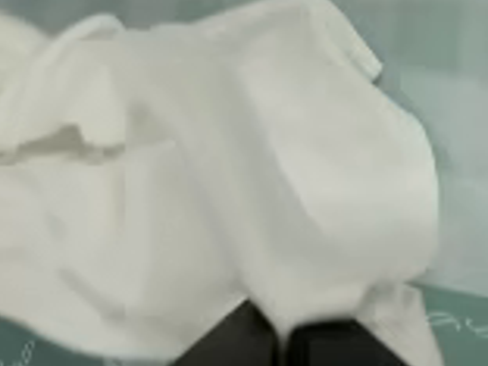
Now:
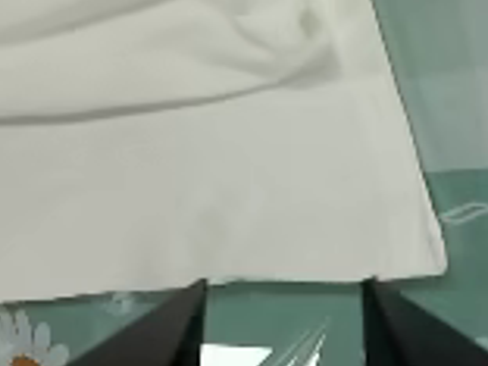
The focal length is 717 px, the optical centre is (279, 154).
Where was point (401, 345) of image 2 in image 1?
on the gripper
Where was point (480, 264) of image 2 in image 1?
out of view
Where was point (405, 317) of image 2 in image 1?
on the gripper
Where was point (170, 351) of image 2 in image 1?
on the gripper
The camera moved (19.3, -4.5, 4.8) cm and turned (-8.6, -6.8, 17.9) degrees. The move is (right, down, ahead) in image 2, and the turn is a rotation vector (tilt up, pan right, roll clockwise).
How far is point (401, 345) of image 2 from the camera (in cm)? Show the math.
Match in image 1: it moves with the camera, so can't triangulate
Depth by eye ≈ 15.6 cm
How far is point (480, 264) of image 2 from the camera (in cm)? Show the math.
Match in image 1: out of view, so can't triangulate
Depth by eye ≈ 31.3 cm
